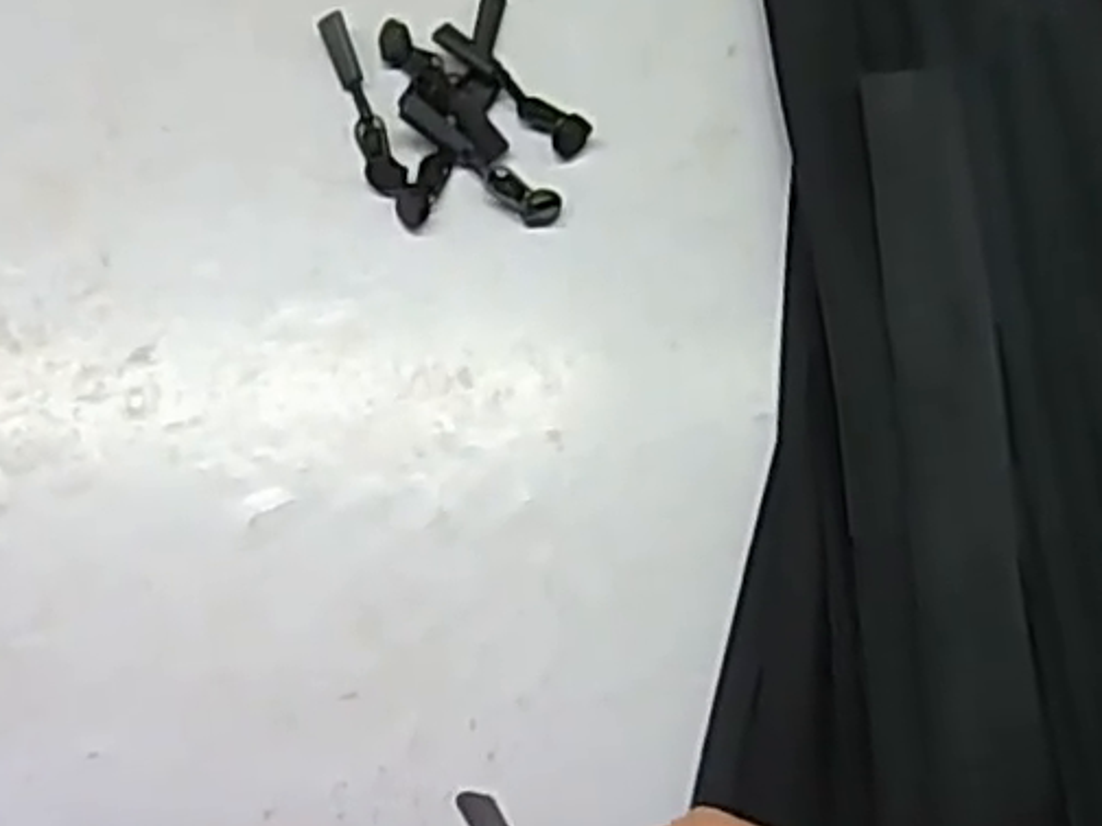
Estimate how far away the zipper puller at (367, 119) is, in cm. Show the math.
Endpoints: (320, 17), (396, 197)
Physical size ≈ 6.5 cm
Size in pixels = sqrt((396 - 320)^2 + (197 - 17)^2) = 195 px
Focal length ≈ 1250 px
Depth = focal length * physical size / size in pixels = 1250 * 6.5 / 195 = 41.7 cm
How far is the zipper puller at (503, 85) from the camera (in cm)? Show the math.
Endpoints: (447, 21), (576, 159)
Physical size ≈ 6.1 cm
Size in pixels = sqrt((576 - 447)^2 + (159 - 21)^2) = 189 px
Depth = focal length * physical size / size in pixels = 1250 * 6.1 / 189 = 40.3 cm
